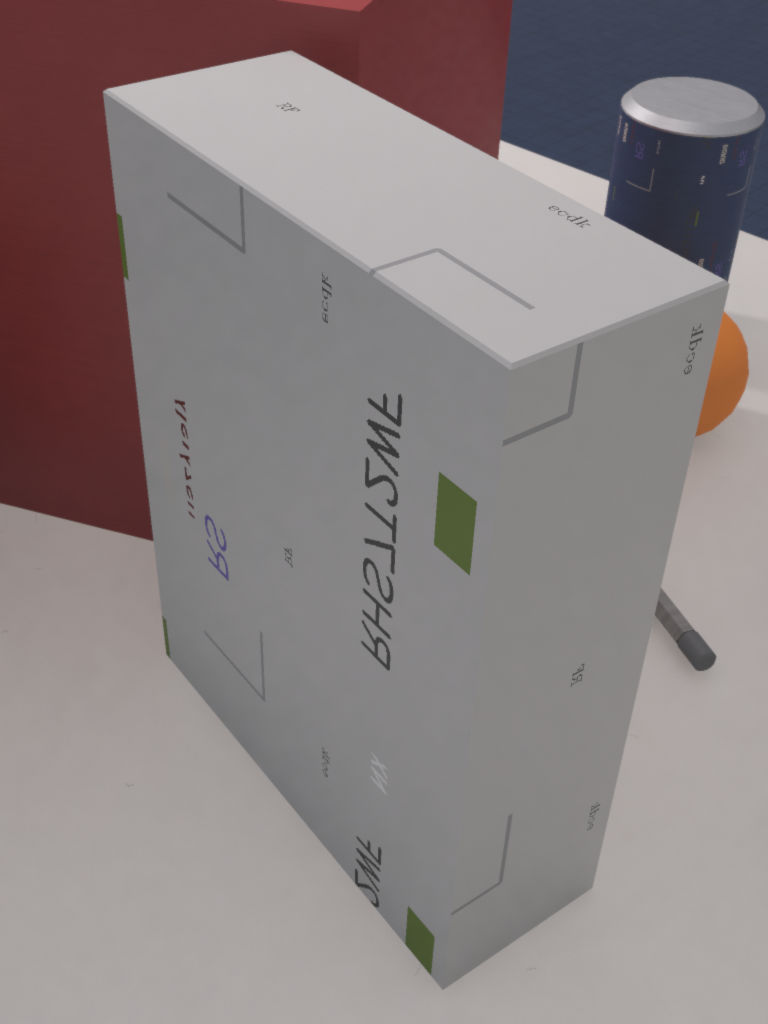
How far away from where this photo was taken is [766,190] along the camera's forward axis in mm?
2296

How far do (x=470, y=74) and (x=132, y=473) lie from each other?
0.20 m

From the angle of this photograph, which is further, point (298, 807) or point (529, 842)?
point (298, 807)

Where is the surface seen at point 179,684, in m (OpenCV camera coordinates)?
(-0.073, 0.062, 0.446)

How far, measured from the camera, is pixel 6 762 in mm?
416

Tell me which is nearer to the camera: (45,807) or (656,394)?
(656,394)

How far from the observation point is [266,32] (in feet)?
1.19

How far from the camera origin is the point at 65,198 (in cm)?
42.1

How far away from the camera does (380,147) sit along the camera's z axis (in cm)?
30.1

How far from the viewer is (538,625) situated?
11.02 inches

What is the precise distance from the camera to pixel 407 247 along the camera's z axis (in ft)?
0.85

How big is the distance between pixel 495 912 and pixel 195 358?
17.5 cm

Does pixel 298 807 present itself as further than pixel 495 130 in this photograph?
No

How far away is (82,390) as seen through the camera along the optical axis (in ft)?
1.54

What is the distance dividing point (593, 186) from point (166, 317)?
50.9 centimetres

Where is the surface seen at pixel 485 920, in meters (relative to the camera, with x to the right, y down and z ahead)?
(0.028, 0.114, 0.348)

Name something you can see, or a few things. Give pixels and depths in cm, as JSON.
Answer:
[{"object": "box", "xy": [404, 477], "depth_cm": 27.0}]

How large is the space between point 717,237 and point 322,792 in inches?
13.76
